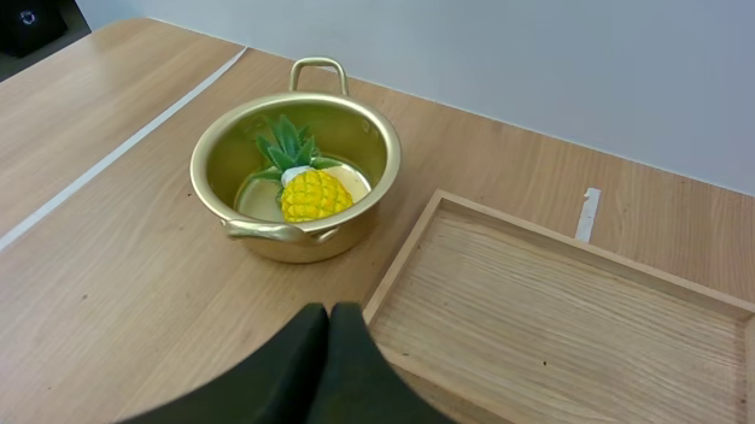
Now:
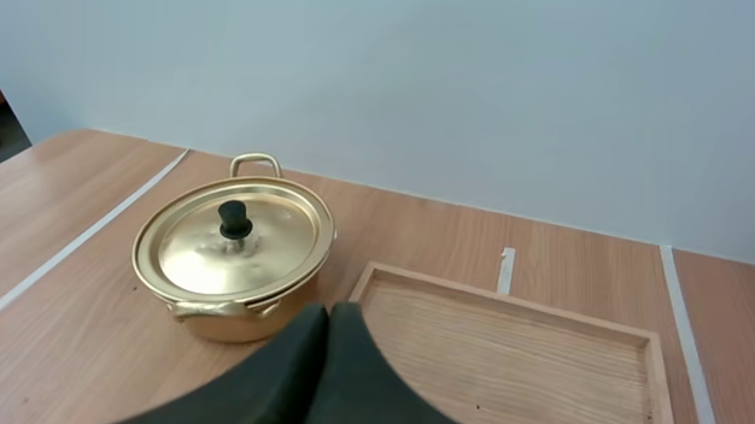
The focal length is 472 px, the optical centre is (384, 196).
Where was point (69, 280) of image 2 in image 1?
[125, 179]
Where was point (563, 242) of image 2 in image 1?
[658, 188]
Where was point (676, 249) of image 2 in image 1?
out of view
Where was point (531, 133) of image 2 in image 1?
[645, 56]
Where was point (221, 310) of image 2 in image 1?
[276, 233]
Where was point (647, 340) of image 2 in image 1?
[752, 314]
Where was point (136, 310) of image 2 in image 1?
[190, 217]
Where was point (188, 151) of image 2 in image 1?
[247, 49]
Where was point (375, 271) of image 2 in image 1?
[442, 201]
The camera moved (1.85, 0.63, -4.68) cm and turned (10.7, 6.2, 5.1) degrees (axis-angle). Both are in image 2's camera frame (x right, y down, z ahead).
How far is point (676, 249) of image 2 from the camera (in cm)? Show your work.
In image 1: out of view, so can't triangulate
Depth by eye ≈ 51.2 cm
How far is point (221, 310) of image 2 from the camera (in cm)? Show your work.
In image 1: (276, 233)
Lens distortion: small
Corrected for the turn = (276, 233) rotated by (-10.7, -6.2, -5.1) degrees = (224, 339)
Disparity in y = 339 − 310 = 29 px
Pixels from centre = 339 − 196 = 143 px
Depth = (focal length × move down − pixels from centre × move ahead) ÷ disparity = (472 × 0.63 − 143 × (-4.68)) ÷ 29 = (297.36 − (-669.24)) ÷ 29 = 966.6 ÷ 29 = 33.3 cm
